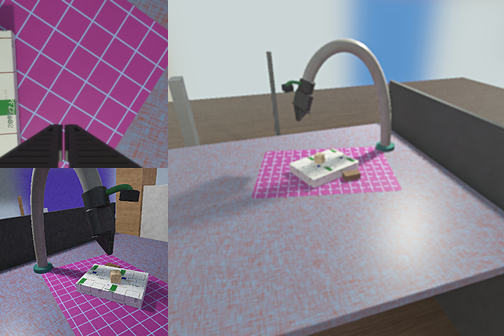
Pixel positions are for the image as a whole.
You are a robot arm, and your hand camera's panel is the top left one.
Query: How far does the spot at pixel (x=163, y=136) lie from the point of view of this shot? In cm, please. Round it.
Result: It's 35 centimeters away.
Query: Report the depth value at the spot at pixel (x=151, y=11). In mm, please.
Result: I'd estimate 331 millimeters.
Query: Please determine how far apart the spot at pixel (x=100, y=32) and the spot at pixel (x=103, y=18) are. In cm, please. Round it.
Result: Looks like 2 centimeters.
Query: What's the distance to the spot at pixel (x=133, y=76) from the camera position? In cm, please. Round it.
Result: Somewhere near 33 centimeters.
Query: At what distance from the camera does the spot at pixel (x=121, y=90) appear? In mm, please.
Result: Approximately 332 millimeters.
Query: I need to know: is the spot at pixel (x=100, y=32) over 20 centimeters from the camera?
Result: yes
